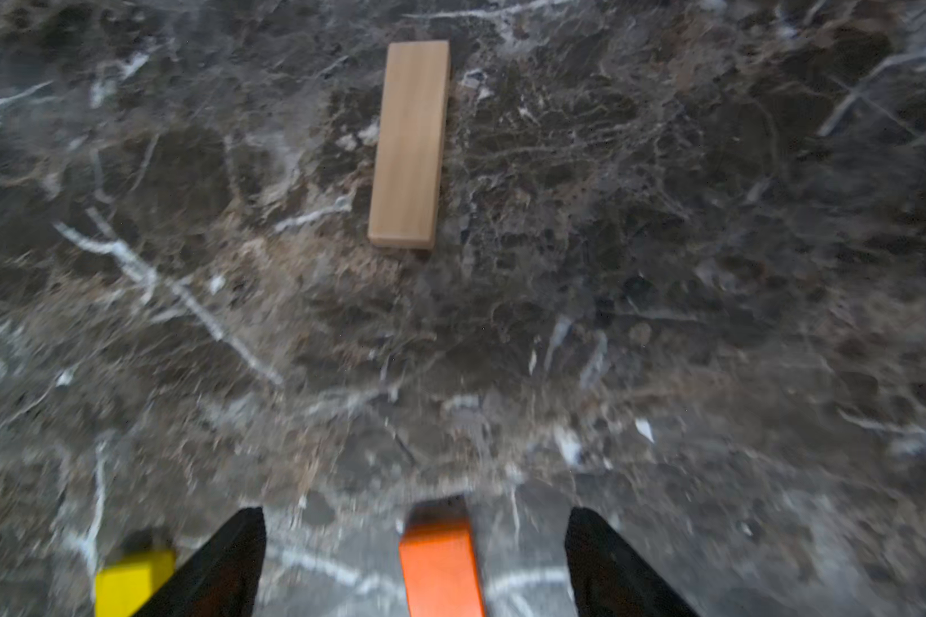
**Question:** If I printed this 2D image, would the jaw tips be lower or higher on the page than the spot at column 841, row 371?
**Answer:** The jaw tips are lower in the 2D image.

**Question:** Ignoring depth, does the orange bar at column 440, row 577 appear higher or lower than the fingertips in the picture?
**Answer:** The orange bar at column 440, row 577 is lower in the picture.

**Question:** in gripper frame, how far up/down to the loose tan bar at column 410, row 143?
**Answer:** Move the gripper 7 centimeters up.

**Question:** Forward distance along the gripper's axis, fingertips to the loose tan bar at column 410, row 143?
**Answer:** About 12 centimeters along the axis.

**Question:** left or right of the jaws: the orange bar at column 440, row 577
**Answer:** Confirmed: right.

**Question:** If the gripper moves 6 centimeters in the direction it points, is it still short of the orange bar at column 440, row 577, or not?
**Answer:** nope

